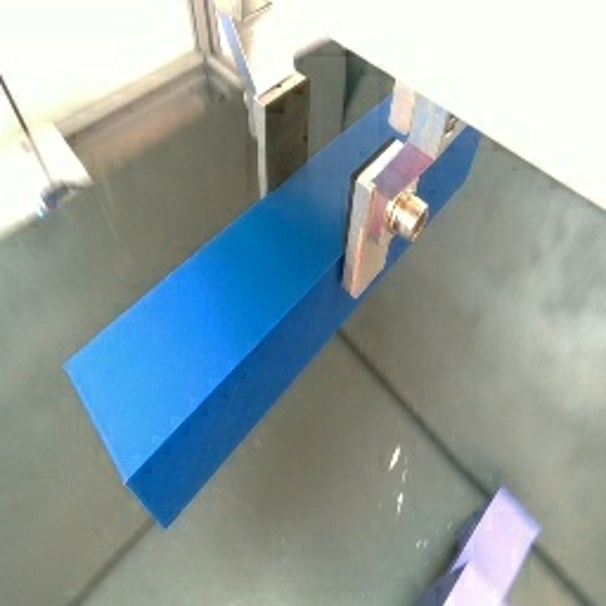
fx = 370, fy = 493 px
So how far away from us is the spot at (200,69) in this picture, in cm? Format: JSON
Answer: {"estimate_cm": 75.3}
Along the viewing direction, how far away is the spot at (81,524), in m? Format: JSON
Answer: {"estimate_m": 0.290}
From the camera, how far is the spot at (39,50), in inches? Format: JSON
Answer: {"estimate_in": 24.0}
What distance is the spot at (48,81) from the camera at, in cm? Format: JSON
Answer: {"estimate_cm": 63.2}
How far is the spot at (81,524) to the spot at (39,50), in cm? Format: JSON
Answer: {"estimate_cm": 60.6}
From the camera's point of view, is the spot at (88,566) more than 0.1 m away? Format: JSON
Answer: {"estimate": true}
